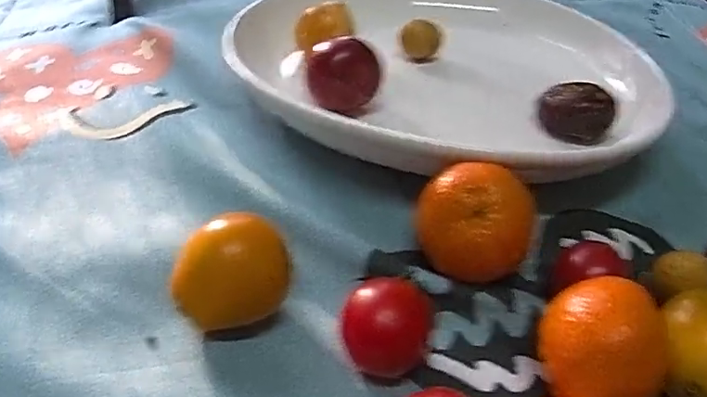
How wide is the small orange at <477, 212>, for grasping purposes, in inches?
1.7 inches

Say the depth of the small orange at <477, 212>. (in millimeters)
193 millimeters

